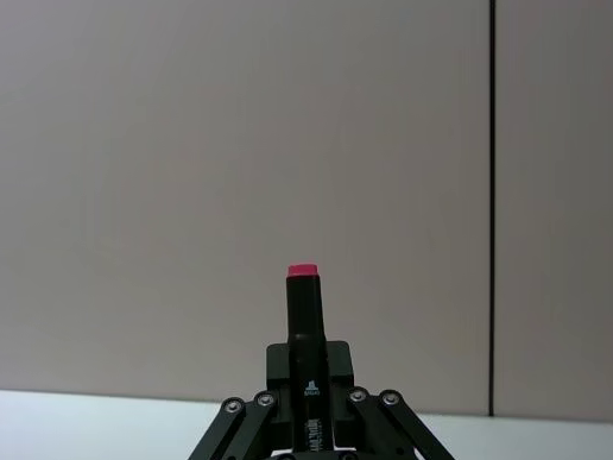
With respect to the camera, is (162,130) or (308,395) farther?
(162,130)

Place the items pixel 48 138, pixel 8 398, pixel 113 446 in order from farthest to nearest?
pixel 8 398 > pixel 113 446 > pixel 48 138

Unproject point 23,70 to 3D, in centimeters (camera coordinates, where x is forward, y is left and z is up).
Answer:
(37.7, 23.5, 13.2)

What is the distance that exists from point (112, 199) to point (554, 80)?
36.2cm

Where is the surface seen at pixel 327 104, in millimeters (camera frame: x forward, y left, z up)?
(340, -15, 92)

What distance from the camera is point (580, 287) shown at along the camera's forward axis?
362mm

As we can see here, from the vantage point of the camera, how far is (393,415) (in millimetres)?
140

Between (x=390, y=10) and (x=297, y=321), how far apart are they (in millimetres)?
235

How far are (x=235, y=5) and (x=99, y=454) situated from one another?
417mm

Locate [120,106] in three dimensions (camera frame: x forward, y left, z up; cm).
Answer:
(37.4, 15.1, 10.1)

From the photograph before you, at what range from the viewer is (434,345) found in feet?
1.371

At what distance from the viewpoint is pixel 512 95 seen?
1.015ft

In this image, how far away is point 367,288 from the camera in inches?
15.95

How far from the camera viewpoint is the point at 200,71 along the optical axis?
13.70 inches

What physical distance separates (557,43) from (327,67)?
147mm

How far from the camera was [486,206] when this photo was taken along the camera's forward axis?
0.350 metres

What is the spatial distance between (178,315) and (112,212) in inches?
4.75

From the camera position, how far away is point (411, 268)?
38.7cm

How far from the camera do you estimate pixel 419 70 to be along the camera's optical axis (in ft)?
1.036

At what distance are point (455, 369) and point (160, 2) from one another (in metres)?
0.387

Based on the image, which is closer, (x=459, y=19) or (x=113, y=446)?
(x=459, y=19)

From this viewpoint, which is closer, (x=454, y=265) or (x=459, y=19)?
(x=459, y=19)

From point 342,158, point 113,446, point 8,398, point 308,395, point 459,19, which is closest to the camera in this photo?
point 308,395
